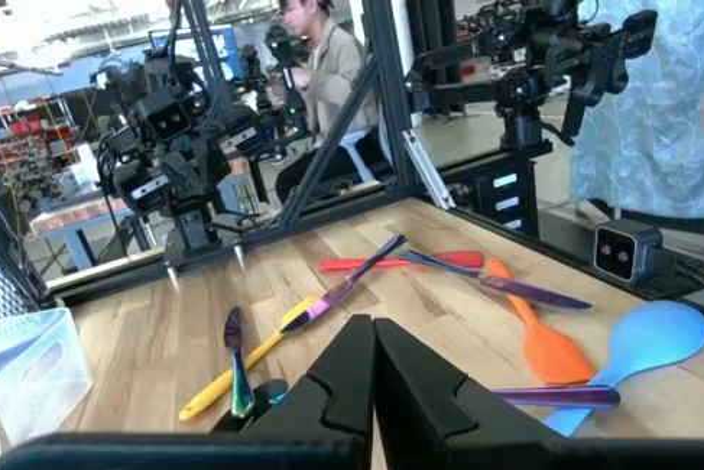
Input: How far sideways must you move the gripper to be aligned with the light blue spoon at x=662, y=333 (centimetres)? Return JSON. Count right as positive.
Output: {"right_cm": 22.7}
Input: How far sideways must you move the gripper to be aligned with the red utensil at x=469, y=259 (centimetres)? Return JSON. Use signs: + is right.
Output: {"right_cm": 13.3}
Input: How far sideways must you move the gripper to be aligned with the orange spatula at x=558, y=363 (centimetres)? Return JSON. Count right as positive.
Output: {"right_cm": 15.1}
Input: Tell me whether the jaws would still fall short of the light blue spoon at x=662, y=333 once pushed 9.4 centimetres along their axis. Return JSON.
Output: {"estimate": true}
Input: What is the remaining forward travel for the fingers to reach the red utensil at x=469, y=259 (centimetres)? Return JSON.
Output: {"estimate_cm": 37.4}
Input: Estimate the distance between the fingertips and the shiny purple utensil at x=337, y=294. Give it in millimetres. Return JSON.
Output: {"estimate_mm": 377}
